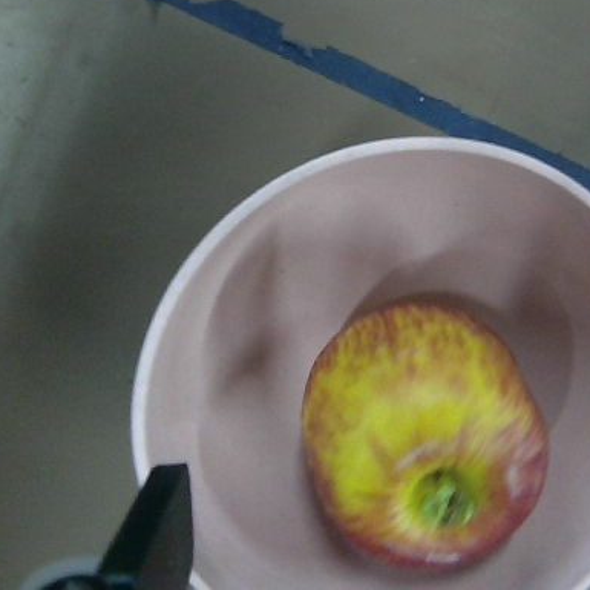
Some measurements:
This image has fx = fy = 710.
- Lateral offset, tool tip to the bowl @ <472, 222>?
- Roughly 0.032m right.
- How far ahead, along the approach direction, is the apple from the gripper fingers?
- 0.034m ahead.
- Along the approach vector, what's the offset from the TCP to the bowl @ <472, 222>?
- About 0.087m.
